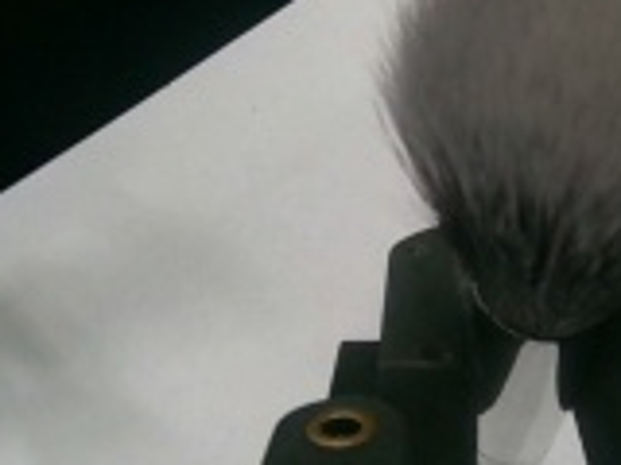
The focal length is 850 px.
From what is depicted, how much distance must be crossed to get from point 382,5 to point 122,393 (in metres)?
0.293

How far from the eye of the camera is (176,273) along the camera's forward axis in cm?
41.3

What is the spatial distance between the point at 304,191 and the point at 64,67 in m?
0.602

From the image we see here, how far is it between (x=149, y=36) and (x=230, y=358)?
0.694 meters

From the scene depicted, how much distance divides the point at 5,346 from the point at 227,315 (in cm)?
12.0

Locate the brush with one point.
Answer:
(591, 102)

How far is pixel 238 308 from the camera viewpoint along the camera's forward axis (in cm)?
37.5

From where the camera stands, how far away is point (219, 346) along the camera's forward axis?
362mm

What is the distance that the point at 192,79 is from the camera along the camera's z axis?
1.834 feet

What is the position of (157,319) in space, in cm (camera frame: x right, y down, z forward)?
(-6.7, 3.9, 39.3)

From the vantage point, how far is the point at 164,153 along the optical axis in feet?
1.648

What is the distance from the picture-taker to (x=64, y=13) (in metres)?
0.924

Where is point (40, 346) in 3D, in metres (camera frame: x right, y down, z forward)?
(-0.122, 0.053, 0.413)

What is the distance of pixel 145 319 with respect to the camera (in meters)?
0.397

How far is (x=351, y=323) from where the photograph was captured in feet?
1.114
